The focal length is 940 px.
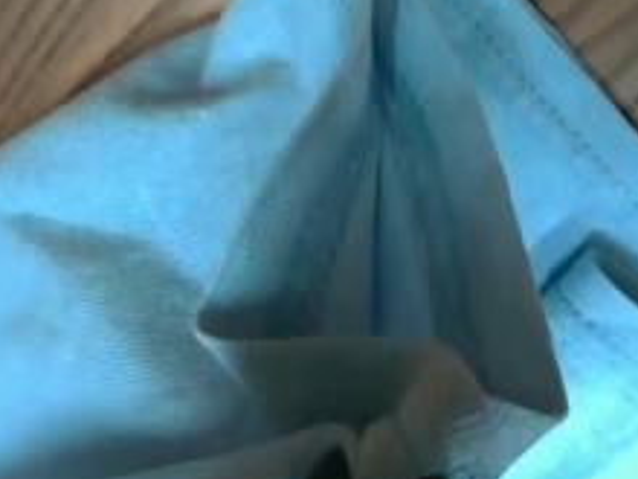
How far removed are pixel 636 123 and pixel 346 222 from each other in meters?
0.056

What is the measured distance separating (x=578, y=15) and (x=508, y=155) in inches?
1.10

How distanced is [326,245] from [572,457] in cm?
7.4

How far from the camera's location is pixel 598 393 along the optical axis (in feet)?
0.613

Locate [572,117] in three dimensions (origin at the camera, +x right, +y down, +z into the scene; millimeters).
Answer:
(46, -22, 166)

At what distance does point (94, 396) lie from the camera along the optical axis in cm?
21.0

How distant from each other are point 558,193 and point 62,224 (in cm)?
9.8

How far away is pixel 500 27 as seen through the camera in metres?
0.160

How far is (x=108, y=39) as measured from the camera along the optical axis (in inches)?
7.08

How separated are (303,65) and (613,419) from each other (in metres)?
0.094

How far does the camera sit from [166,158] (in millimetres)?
178

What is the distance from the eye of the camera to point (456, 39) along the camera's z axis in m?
0.161

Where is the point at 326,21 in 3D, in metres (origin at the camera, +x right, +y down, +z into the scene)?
(0.001, -0.038, 0.162)

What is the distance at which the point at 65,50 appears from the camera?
183 mm

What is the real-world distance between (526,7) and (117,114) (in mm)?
78

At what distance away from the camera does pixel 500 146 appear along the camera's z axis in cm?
16.9

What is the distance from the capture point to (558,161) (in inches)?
6.68

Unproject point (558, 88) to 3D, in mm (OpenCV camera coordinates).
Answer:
(43, -27, 164)
